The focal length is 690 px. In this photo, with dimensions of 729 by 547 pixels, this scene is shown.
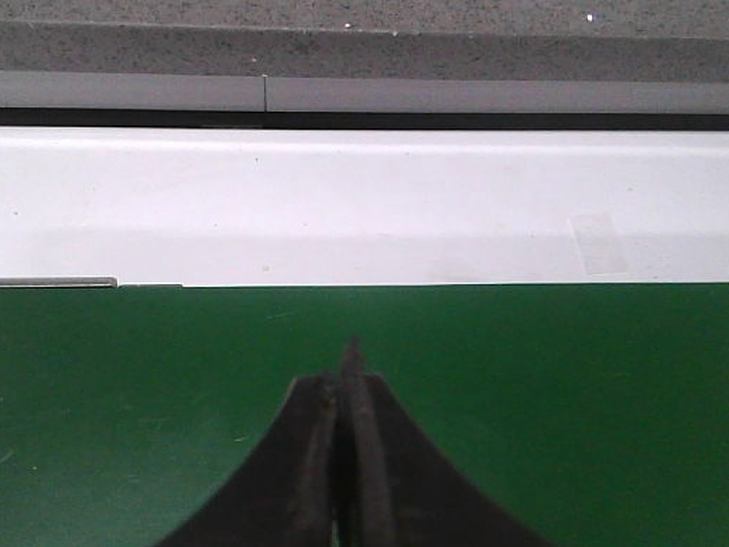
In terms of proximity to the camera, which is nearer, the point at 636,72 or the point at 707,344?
the point at 707,344

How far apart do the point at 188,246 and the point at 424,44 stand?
0.197 m

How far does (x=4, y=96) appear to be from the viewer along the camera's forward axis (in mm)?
461

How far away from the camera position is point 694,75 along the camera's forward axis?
0.480m

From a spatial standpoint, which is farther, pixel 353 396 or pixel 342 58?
pixel 342 58

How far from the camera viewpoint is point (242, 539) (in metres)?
0.060

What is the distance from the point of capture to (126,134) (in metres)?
0.481

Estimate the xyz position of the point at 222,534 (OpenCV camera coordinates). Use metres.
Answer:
(-0.012, 0.023, 0.061)

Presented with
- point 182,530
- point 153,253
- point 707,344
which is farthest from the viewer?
point 153,253

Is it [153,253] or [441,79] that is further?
[441,79]

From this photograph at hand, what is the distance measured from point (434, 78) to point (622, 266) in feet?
0.583

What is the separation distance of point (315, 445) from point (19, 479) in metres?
0.270

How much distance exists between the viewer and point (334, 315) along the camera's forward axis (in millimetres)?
355

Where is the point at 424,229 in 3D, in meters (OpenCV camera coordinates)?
(0.041, -0.030, 0.472)

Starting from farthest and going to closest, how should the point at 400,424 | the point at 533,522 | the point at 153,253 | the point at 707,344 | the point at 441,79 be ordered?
the point at 441,79, the point at 153,253, the point at 707,344, the point at 533,522, the point at 400,424

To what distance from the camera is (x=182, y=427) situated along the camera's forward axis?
320mm

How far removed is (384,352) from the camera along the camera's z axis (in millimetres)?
349

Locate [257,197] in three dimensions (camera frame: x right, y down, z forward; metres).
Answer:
(-0.073, -0.052, 0.469)

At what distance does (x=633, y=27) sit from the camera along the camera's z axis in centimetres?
45.1

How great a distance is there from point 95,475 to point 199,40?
0.844ft

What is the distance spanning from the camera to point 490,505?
0.069 metres

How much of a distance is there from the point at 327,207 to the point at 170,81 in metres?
0.134

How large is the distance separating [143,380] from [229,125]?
23.2cm
